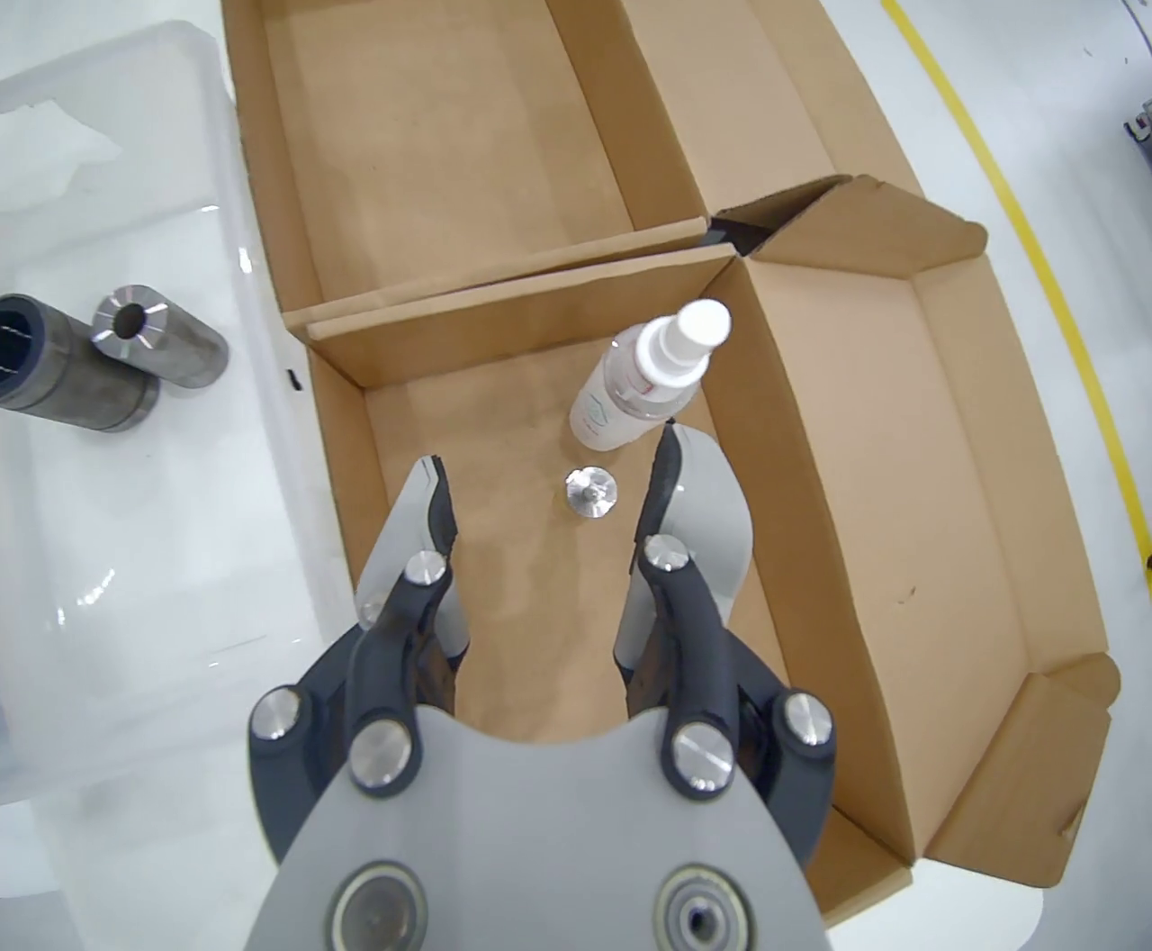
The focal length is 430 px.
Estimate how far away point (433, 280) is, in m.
0.197
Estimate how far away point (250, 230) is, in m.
0.170
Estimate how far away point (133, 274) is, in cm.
24.6
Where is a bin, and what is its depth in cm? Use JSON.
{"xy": [110, 136], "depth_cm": 19.6}
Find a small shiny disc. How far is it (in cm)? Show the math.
Position in the image: (590, 494)
Edges: (586, 466), (597, 518)
Size in the image = √((597 - 586)² + (518 - 466)²) = 53 px
Real size ≈ 3.0 cm
Depth = focal length × real size / size in the image = 430 × 3.0 / 53 = 24.3 cm
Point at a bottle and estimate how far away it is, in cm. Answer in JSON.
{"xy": [643, 382], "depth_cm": 15.5}
